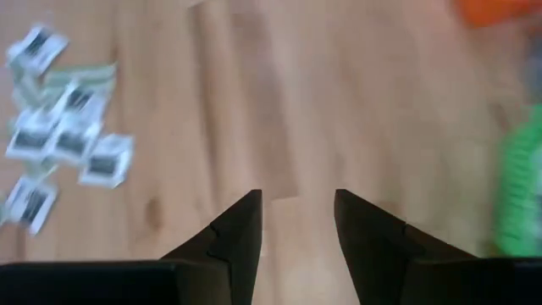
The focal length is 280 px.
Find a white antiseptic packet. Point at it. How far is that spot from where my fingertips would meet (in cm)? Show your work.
Where the fingertips would meet: at (302, 198), depth: about 10.9 cm
White antiseptic packet: at (38, 49), depth: about 33.3 cm
Forward = object depth - fingertip depth = 33.3 - 10.9 = 22.4 cm
Right of the fingertips: about -30.2 cm
Down from the fingertips: about -14.4 cm
Straight-line distance = sqrt(forward^2 + right^2 + down^2) = sqrt(22.4^2 + (-30.2)^2 + (-14.4)^2) = 40.3 cm
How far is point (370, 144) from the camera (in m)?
0.254
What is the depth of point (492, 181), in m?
0.232
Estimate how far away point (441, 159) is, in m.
0.242
